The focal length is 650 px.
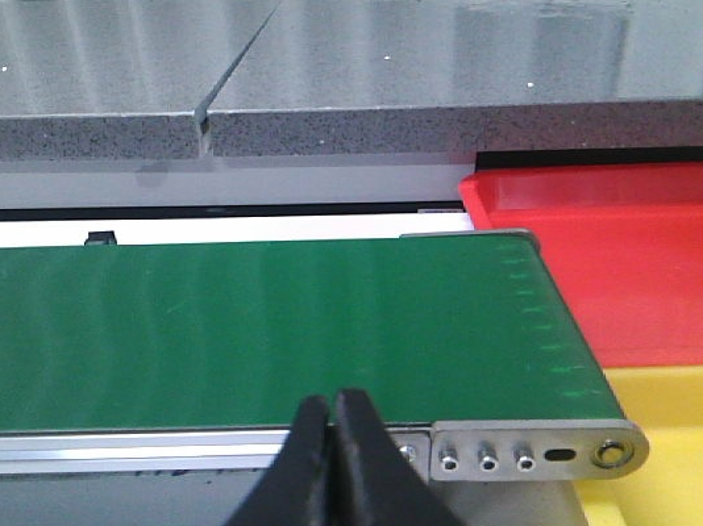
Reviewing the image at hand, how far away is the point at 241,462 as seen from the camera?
25.3 cm

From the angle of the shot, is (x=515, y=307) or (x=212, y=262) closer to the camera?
(x=515, y=307)

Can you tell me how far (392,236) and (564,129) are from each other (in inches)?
6.13

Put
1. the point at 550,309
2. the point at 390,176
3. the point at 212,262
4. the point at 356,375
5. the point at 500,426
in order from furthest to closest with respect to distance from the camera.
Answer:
the point at 390,176
the point at 212,262
the point at 550,309
the point at 356,375
the point at 500,426

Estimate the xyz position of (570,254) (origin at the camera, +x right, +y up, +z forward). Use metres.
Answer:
(0.164, 0.006, 0.495)

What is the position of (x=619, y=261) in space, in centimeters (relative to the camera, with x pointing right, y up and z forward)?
(19.6, 0.1, 48.5)

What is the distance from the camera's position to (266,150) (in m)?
0.525

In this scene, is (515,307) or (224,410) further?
(515,307)

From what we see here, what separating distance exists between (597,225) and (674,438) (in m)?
0.234

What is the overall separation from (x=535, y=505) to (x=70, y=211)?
467mm

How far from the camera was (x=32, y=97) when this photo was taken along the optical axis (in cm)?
55.5

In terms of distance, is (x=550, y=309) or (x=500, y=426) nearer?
(x=500, y=426)

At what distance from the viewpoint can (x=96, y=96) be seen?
21.80 inches

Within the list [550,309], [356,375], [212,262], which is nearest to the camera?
[356,375]

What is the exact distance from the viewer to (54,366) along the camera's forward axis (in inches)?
11.14

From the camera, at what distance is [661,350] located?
15.60 inches

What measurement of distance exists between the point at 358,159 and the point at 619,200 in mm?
220

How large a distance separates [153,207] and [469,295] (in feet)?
1.134

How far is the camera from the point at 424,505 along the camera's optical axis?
3.05 inches

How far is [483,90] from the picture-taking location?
0.541 metres

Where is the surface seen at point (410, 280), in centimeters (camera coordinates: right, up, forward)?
(3.0, -0.9, 33.8)

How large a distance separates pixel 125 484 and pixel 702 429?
0.280 metres

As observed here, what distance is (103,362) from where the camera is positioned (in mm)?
285
